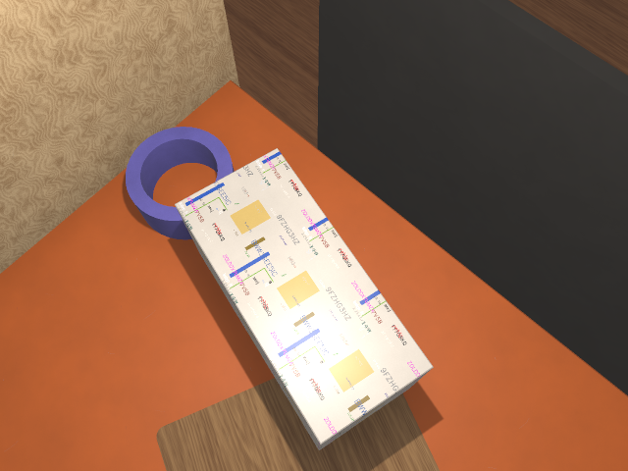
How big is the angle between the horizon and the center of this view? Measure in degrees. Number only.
68
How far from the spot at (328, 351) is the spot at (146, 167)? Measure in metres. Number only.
0.28
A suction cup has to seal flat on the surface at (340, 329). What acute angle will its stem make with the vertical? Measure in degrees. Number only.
0
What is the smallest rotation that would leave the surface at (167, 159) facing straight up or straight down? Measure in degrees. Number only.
90
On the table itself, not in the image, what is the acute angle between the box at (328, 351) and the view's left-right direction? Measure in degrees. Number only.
57
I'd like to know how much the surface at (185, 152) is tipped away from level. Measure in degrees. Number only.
90
